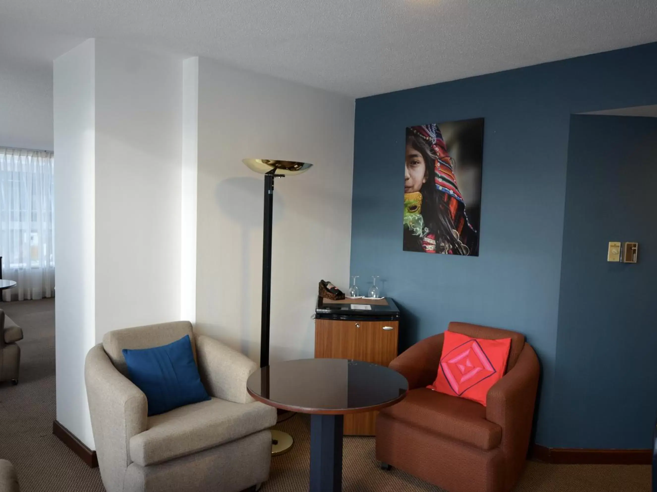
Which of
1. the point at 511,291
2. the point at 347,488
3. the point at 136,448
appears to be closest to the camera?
the point at 136,448

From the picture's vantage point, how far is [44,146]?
7.43m

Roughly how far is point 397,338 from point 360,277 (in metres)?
0.85

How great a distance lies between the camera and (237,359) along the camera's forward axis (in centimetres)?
293

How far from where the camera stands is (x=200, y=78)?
3193 millimetres

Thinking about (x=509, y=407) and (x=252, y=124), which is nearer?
(x=509, y=407)

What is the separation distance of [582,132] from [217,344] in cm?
260

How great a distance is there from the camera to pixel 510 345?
318cm

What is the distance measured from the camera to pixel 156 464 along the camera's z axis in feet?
7.70

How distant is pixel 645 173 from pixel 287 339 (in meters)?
2.68

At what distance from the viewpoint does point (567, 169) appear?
10.2 ft

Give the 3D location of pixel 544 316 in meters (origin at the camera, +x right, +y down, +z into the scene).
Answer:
(1.37, 0.45, 3.19)

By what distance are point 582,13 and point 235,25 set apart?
5.59 ft

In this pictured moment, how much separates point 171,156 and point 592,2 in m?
2.47

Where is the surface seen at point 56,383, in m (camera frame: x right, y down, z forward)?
(-1.86, 0.94, 3.47)

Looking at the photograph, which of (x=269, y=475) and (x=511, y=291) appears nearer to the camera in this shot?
(x=269, y=475)

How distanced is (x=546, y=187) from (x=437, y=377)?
1.39 metres

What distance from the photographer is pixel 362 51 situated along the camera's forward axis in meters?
2.99

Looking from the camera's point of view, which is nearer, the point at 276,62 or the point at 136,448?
the point at 136,448

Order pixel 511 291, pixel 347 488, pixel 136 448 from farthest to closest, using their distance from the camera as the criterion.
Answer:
pixel 511 291
pixel 347 488
pixel 136 448

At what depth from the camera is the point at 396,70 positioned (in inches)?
133

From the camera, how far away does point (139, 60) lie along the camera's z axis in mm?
3075

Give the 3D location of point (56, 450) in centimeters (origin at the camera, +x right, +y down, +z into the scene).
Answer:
(-170, 128, 317)
